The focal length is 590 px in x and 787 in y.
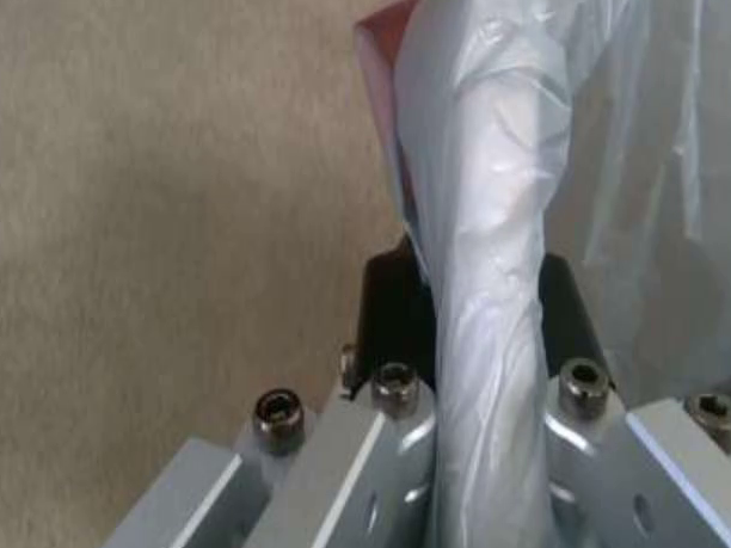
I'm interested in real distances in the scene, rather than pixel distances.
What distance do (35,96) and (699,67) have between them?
310 millimetres

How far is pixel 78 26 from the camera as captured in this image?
0.328 metres

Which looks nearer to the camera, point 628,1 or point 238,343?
point 628,1

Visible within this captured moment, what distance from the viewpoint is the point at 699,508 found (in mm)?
69

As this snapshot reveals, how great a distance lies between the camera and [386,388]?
0.098 metres

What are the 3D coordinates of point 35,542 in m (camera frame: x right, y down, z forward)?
(-0.139, 0.085, 0.260)

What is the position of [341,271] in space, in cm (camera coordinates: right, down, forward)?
(-1.3, -0.1, 32.8)

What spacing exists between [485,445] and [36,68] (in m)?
0.312

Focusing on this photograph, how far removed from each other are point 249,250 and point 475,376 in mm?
238

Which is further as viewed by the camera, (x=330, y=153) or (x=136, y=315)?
(x=330, y=153)

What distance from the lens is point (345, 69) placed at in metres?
0.366

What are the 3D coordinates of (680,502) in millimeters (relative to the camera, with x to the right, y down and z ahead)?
(40, 22, 72)

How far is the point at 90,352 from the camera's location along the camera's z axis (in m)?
0.285

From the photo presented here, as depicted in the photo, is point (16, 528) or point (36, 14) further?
point (36, 14)

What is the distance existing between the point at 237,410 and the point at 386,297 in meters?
0.192

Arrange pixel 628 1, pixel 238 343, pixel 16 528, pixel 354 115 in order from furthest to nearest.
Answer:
pixel 354 115 → pixel 238 343 → pixel 16 528 → pixel 628 1

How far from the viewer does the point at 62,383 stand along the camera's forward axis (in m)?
0.278

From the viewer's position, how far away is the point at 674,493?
0.073 meters

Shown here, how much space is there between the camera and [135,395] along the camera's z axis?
28.5cm

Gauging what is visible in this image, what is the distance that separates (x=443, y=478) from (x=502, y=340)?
19 millimetres

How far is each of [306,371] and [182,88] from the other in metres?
0.140

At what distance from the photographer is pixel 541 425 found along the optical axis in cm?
9.4

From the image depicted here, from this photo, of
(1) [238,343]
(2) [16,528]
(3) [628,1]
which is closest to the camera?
(3) [628,1]
